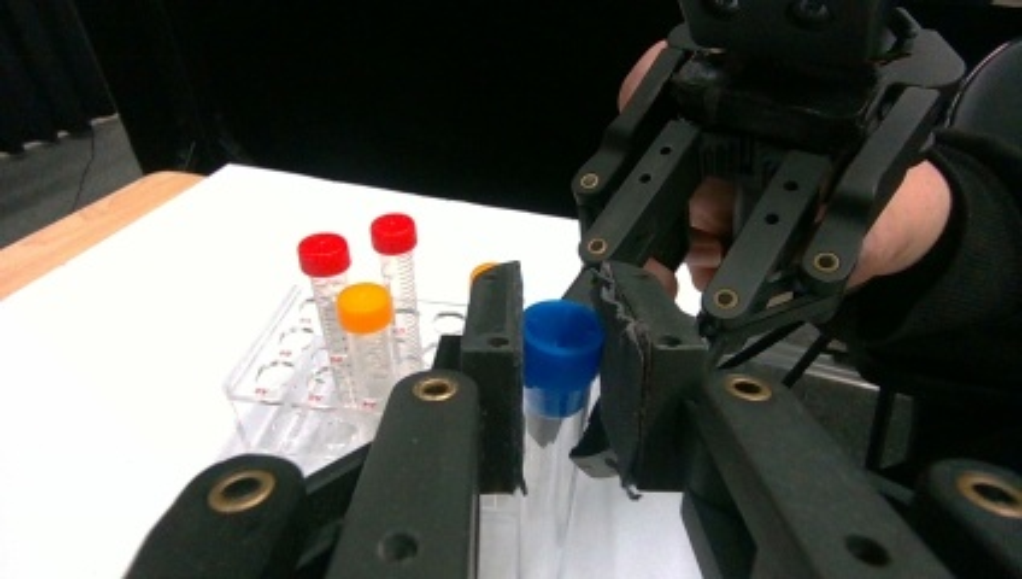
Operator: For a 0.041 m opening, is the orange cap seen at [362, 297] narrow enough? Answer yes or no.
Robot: Yes
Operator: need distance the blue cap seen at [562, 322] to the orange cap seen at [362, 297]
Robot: 0.130 m
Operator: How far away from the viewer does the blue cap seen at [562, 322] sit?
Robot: 0.095 m
